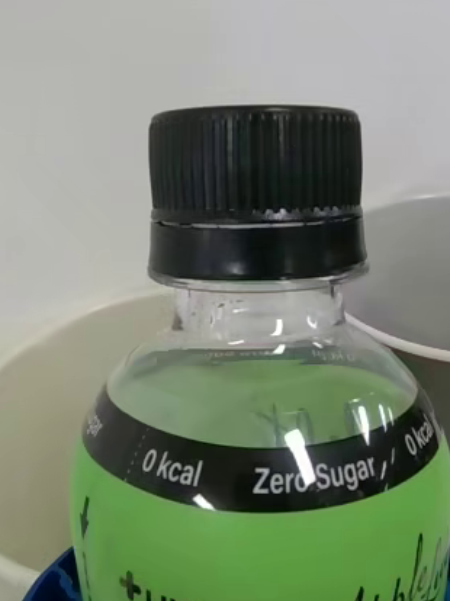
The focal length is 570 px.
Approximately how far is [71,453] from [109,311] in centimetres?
9.4

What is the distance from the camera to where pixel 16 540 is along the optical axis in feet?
0.955

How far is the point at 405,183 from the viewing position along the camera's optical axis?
0.433m

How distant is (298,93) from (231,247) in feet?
0.995

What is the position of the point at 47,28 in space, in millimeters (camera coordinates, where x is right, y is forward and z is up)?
(-86, 297, 133)

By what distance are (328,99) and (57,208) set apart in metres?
0.185

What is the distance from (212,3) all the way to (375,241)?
20.3cm

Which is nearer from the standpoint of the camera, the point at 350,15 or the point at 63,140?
the point at 63,140

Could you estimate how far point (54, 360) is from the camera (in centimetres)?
34.8

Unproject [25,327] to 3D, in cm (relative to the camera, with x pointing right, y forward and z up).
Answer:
(-11.8, 34.7, -1.7)

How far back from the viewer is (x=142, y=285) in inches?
14.58

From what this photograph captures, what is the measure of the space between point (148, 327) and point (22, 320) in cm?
7.5

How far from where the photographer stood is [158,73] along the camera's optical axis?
32.6 cm

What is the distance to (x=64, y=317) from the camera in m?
0.355

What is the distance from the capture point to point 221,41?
1.095ft

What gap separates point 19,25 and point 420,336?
366 millimetres

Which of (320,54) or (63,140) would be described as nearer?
(63,140)

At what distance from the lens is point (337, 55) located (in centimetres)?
36.6

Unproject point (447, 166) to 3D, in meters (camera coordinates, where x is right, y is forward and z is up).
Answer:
(0.175, 0.443, 0.105)

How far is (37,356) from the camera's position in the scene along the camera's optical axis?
34.0 centimetres
